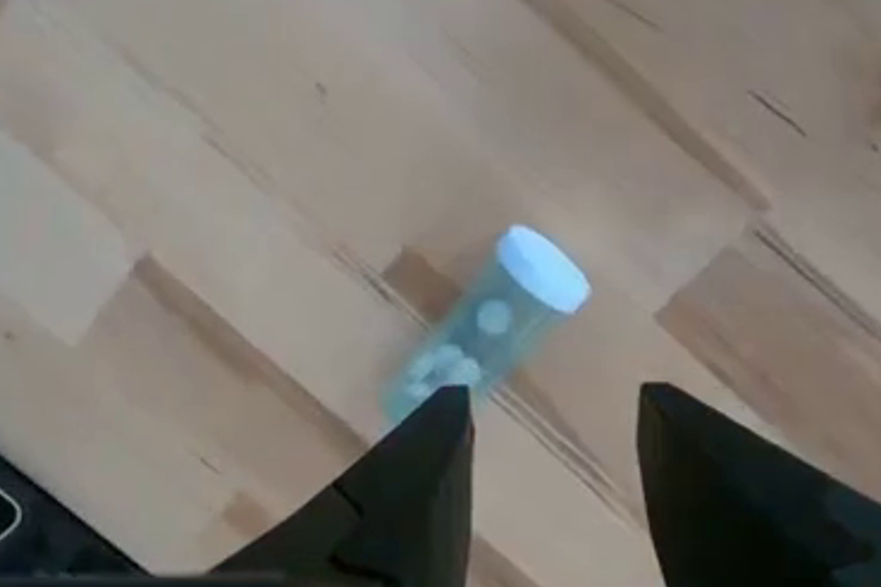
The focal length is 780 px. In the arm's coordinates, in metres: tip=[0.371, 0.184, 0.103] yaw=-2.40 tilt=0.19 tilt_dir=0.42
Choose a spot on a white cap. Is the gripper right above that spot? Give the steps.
White cap: at (543, 270)
Spot straight below the gripper: (602, 235)
Gap right in the picture ≈ -0.015 m
Gap up in the picture ≈ -0.008 m
Picture right, in the arm's axes = (cos(yaw), sin(yaw)) = (cos(-2.40), sin(-2.40)) = (-0.737, -0.675)
Picture up, in the arm's axes = (-sin(yaw), cos(yaw)) = (0.675, -0.737)
Move = gap right × picture right + gap up × picture up = -0.015 × (-0.737, -0.675) + (-0.008) × (0.675, -0.737) = (0.006, 0.016) m
Target = tip + move = (0.371, 0.184) + (0.006, 0.016) = (0.377, 0.200) m
Distance to move = √(0.006² + 0.016²) = 0.017 m
Lined up (within 0.02 m)? 0.017 < 0.02, so yes
